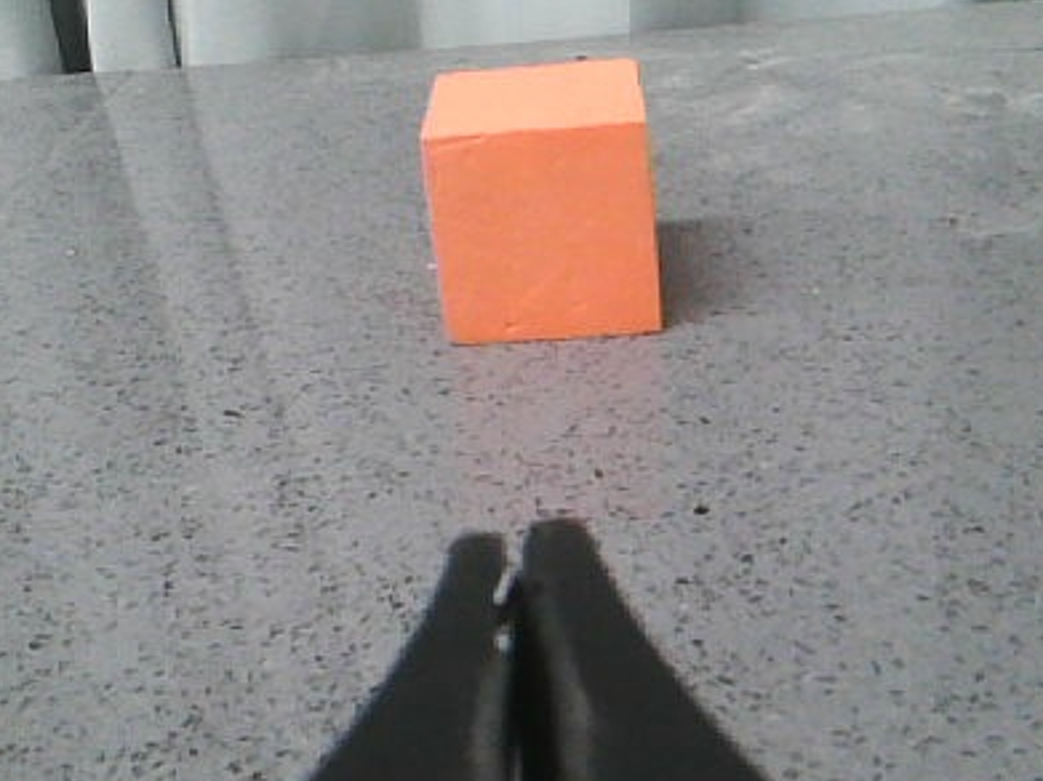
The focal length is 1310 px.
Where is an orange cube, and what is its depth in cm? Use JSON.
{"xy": [542, 201], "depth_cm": 34.4}
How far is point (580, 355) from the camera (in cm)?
35.3
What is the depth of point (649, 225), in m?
0.35
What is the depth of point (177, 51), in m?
0.68
